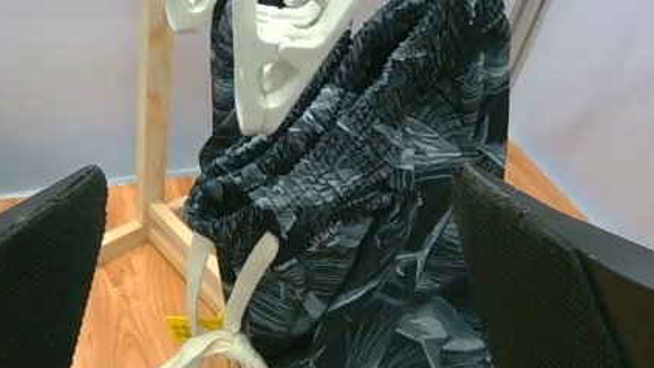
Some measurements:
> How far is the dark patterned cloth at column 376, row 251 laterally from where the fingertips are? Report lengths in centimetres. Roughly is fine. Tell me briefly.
4 cm right, roughly.
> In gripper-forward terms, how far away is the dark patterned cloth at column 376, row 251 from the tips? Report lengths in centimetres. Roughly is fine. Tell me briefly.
Estimated 5 cm.
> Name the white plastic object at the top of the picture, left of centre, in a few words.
White clothes hanger
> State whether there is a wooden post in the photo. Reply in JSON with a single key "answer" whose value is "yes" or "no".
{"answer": "yes"}
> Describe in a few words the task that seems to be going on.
Handling clothing on a hanger
